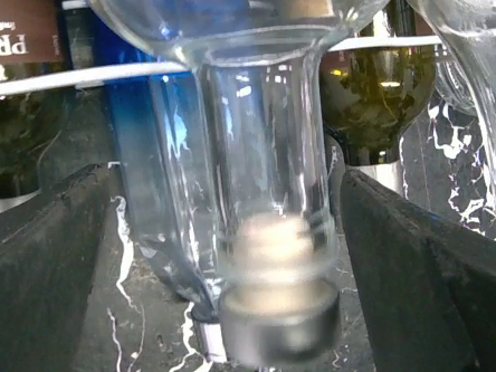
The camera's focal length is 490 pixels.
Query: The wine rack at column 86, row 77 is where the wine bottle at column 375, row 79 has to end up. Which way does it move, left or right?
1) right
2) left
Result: 2) left
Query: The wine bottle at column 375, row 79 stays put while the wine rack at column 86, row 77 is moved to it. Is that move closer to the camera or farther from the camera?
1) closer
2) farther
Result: 2) farther
